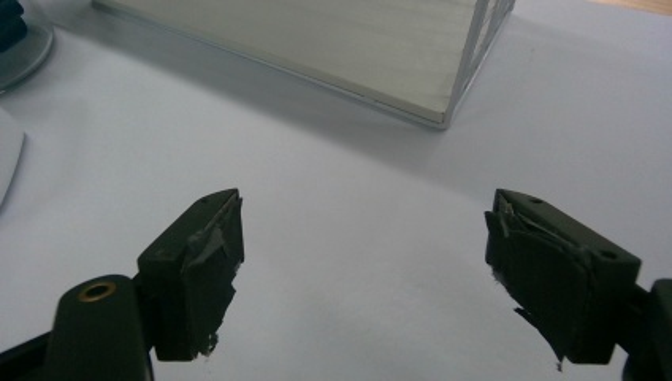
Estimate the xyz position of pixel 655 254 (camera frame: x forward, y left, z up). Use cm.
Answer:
(18.8, -17.5, -3.5)

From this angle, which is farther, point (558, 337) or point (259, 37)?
point (259, 37)

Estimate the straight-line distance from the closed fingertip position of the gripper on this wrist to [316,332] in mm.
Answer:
97

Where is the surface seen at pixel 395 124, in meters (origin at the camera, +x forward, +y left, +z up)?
(0.248, -0.043, 0.047)

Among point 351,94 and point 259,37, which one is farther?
point 259,37

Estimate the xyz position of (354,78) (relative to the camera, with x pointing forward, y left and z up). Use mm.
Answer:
(256, -14, 83)

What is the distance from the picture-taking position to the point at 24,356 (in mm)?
58

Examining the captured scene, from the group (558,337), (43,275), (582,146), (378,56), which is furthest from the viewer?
(378,56)

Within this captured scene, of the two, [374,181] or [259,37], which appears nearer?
[374,181]

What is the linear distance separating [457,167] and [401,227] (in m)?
0.058

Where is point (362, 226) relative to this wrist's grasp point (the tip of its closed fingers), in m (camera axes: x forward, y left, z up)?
(0.097, -0.007, -0.015)

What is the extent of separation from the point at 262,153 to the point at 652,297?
8.52 inches

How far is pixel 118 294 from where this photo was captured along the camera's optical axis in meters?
0.062

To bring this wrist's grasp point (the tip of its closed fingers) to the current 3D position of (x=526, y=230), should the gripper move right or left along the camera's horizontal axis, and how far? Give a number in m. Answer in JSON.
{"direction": "right", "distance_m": 0.035}

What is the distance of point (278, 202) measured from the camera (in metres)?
0.221

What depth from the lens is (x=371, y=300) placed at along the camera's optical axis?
0.186 meters

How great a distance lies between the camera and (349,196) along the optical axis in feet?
0.724

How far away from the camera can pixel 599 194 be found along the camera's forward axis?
209 millimetres

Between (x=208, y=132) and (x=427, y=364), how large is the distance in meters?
0.209

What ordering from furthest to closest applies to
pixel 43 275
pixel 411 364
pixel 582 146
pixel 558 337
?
pixel 582 146 → pixel 43 275 → pixel 411 364 → pixel 558 337

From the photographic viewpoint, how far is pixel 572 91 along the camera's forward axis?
25.2 cm

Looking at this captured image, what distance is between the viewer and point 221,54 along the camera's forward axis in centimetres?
30.4

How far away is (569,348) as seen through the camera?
2.75 inches

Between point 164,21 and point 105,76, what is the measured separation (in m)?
0.073

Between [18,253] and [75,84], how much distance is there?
0.514 ft

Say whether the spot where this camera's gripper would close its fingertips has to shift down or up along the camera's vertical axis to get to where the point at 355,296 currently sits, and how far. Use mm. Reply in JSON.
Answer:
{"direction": "down", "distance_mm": 51}

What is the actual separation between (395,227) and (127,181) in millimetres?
185
